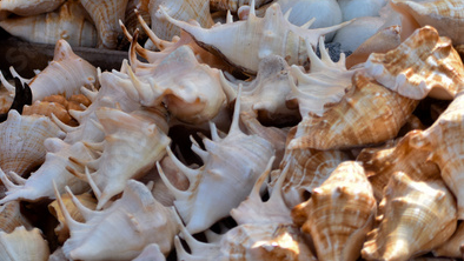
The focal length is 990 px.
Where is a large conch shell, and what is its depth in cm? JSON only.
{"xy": [254, 39], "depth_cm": 78.8}
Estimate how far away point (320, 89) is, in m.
0.71
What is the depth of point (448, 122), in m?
0.61
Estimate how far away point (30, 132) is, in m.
0.84
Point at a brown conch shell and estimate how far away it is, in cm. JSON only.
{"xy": [356, 118], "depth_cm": 64.8}
